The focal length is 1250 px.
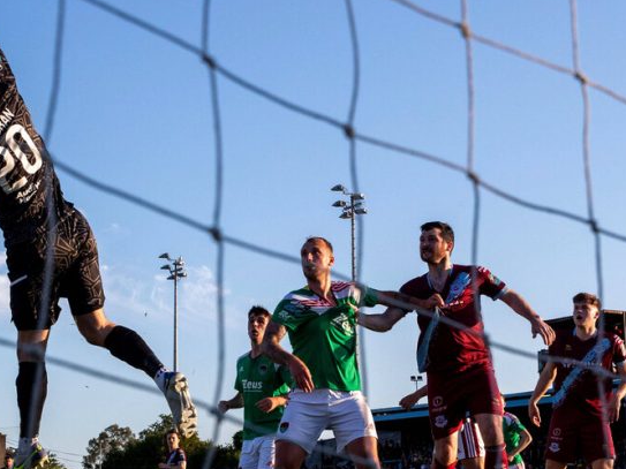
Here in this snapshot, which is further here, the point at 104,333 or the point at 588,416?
the point at 588,416

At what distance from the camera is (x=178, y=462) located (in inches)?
582

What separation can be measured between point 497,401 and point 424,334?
573mm

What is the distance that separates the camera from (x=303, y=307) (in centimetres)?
658

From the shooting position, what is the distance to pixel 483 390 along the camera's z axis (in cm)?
744

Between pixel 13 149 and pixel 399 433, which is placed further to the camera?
pixel 399 433

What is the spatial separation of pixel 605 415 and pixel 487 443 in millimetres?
1326

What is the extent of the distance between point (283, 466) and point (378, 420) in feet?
110

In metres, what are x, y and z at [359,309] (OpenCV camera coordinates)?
(0.24, 0.40, 6.68)

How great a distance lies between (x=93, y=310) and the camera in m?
5.92

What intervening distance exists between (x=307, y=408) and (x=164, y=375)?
1.14 metres

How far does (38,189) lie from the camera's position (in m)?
5.49

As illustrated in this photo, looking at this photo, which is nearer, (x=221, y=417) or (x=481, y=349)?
(x=221, y=417)

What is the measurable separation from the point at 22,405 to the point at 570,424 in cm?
458

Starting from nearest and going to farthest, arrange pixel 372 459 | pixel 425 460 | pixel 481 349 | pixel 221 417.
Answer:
1. pixel 221 417
2. pixel 372 459
3. pixel 481 349
4. pixel 425 460

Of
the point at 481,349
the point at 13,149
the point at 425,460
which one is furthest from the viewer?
the point at 425,460

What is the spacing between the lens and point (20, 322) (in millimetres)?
5539

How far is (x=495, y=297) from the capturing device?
7.48m

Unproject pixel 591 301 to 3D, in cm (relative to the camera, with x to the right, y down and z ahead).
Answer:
(192, 46, 875)

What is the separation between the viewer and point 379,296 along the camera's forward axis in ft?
21.8

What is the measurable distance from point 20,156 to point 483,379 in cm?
328

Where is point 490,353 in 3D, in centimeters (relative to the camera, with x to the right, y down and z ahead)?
(103, 69, 737)

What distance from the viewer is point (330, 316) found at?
6631 mm
